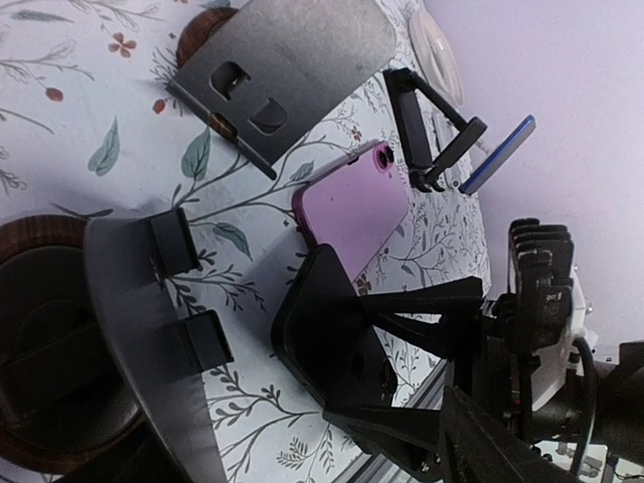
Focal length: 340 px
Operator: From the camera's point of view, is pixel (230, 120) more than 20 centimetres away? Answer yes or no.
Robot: no
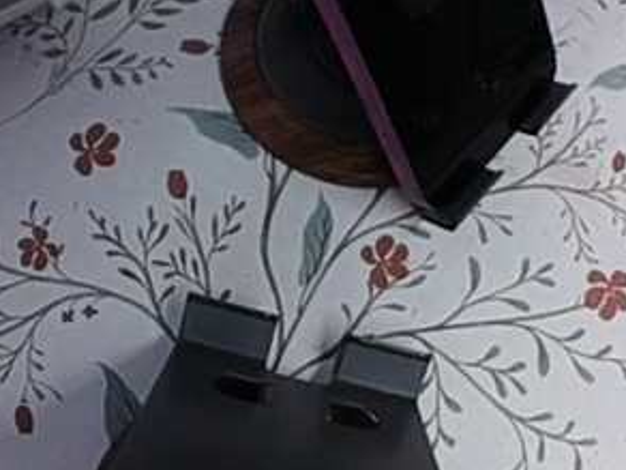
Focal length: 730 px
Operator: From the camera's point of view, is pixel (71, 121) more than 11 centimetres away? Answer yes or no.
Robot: yes
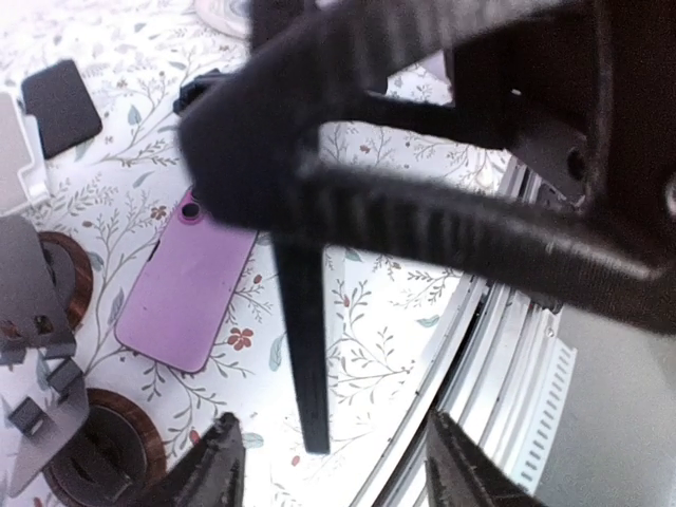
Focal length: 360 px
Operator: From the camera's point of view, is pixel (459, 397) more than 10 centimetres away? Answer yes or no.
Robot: yes
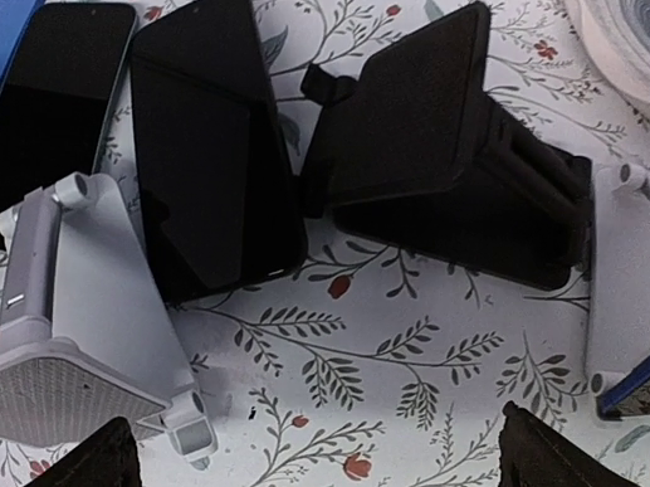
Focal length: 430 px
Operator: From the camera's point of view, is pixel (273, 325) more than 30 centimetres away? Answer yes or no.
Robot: no
